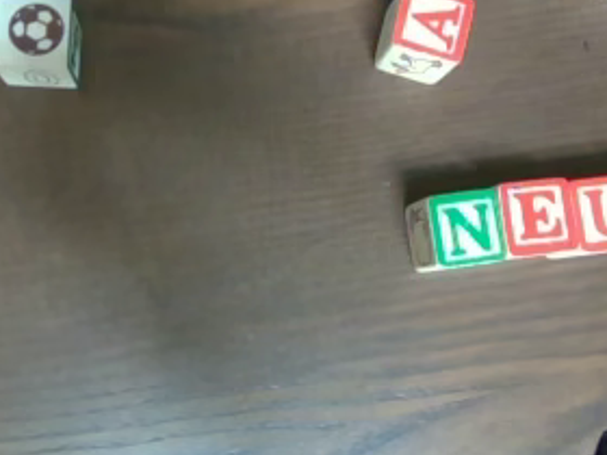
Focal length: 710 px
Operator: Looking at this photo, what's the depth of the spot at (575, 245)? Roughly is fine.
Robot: From where the picture was taken, the spot at (575, 245) is about 300 mm away.
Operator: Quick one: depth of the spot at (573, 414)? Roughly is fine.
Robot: From the viewpoint of this photo, the spot at (573, 414) is 323 mm away.
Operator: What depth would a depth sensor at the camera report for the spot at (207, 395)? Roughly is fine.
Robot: From the viewpoint of this photo, the spot at (207, 395) is 296 mm away.
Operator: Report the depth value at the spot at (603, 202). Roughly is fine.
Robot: The spot at (603, 202) has a depth from the camera of 304 mm.
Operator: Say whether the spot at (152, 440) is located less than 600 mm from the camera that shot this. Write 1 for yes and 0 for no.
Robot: 1
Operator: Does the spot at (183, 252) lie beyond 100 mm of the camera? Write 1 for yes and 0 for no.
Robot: 1
